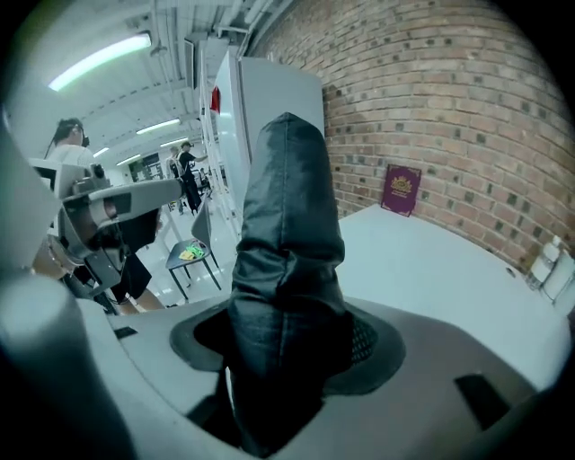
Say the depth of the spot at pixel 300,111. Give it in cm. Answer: 60 cm.
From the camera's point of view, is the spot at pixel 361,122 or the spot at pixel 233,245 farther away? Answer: The spot at pixel 233,245.
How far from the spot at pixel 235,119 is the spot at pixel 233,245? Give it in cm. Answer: 156 cm.
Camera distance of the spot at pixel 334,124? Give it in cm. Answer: 71 cm.
